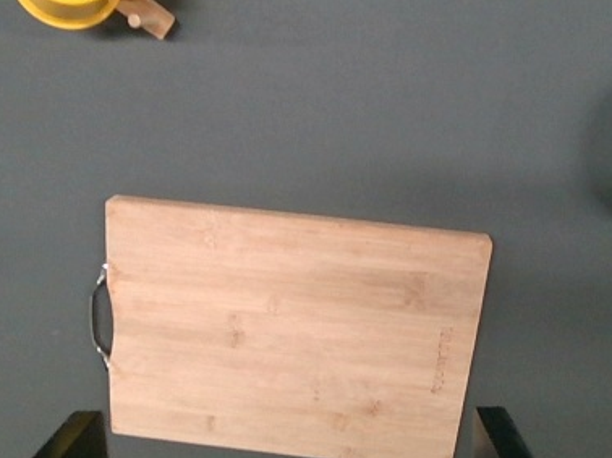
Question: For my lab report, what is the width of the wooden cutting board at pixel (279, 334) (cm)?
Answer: I'd say 32.6cm.

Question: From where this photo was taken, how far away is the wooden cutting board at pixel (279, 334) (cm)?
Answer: About 56.7cm from the camera.

